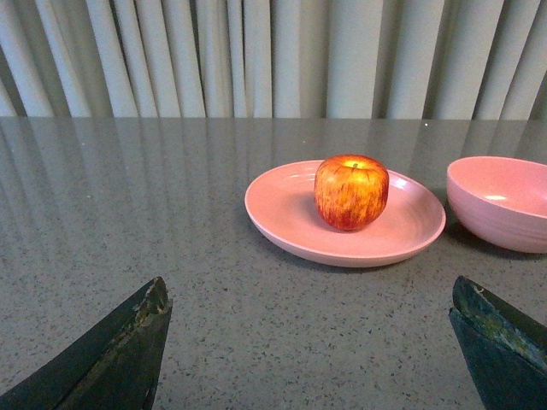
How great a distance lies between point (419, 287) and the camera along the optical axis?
0.887 feet

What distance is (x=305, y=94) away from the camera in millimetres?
701

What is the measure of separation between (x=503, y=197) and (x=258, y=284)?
29.1 centimetres

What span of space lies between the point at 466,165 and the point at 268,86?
1.404 feet

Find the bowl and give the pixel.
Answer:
(499,200)

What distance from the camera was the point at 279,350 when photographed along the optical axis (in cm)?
21.8

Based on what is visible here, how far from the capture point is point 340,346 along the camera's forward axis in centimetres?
22.1

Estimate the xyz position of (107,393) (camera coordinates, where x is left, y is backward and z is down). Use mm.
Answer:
(34, -69, 38)

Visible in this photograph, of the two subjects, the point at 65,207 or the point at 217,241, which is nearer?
the point at 217,241

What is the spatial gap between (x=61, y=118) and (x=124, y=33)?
0.785 ft

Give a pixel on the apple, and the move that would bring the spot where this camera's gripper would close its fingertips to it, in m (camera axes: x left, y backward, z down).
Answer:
(351, 191), offset (-0.058, -0.190, -0.037)

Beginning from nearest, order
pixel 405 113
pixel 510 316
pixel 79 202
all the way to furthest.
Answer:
1. pixel 510 316
2. pixel 79 202
3. pixel 405 113

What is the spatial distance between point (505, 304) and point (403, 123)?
0.672 m

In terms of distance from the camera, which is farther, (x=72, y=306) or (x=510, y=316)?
(x=72, y=306)

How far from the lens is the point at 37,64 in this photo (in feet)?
2.216

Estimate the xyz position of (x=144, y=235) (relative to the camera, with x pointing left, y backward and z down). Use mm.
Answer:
(126, -333, 25)

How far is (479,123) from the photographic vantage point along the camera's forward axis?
689 millimetres

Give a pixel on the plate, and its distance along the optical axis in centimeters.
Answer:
(282, 214), 35.5 centimeters

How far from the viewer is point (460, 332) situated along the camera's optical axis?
9.4 cm

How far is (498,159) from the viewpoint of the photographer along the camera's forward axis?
367mm
